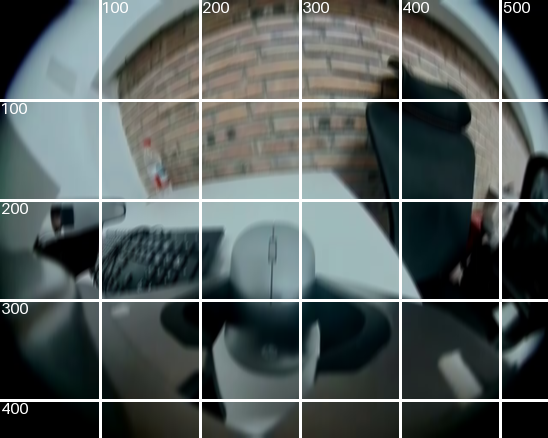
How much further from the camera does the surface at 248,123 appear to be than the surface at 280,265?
Around 10.4 inches, I think.
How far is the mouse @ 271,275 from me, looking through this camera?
About 2.9 inches from the camera.
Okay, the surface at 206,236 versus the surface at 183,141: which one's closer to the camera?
It looks like the surface at 206,236 is nearer.
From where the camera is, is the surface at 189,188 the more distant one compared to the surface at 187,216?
Yes
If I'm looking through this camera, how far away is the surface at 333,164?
About 14.9 inches.
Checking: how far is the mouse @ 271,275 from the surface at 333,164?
16.3 inches or so.
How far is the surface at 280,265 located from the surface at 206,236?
Best guess: 4.4 inches.
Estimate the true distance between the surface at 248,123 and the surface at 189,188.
The distance is about 12.3 inches.
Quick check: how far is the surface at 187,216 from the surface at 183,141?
I get 13.0 inches.
